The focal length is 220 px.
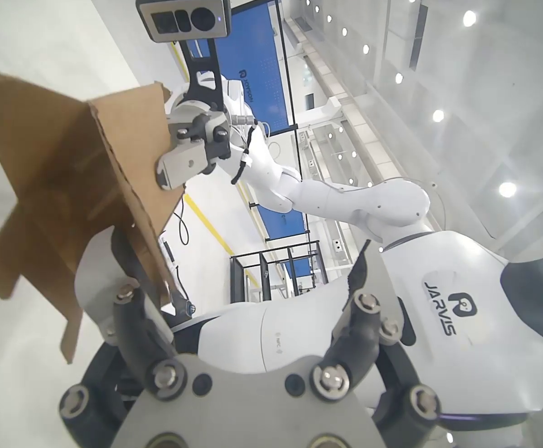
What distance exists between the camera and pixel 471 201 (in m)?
3.904

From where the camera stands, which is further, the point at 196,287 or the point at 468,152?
the point at 468,152

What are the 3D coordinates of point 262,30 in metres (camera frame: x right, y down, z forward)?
(-0.092, -2.052, 2.269)

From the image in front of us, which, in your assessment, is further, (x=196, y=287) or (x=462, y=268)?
(x=196, y=287)

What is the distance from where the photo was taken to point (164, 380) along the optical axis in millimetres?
52

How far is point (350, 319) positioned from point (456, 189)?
527.5cm

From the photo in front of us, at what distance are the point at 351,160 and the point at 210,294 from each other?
17.161ft

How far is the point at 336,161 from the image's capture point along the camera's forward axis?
594.6 cm

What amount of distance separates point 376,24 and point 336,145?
2.577m

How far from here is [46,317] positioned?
0.637ft

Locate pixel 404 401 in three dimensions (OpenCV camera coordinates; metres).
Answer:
(0.040, 0.053, 0.062)

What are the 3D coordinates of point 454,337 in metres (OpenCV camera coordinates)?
(0.231, 0.142, 0.272)

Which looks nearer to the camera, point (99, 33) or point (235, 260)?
point (99, 33)

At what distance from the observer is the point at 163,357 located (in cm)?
6.1

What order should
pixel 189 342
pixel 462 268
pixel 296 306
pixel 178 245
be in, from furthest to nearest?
pixel 178 245 > pixel 189 342 > pixel 296 306 > pixel 462 268

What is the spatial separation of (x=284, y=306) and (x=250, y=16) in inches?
112.35

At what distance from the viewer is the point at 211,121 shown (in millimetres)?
182

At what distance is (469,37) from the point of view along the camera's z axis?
10.114 ft

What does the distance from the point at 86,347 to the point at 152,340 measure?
275mm

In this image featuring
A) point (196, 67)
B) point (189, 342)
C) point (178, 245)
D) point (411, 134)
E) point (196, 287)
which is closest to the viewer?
point (196, 67)

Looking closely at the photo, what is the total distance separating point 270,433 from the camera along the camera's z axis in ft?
0.151

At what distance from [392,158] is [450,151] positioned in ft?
4.104

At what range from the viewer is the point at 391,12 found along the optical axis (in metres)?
4.082
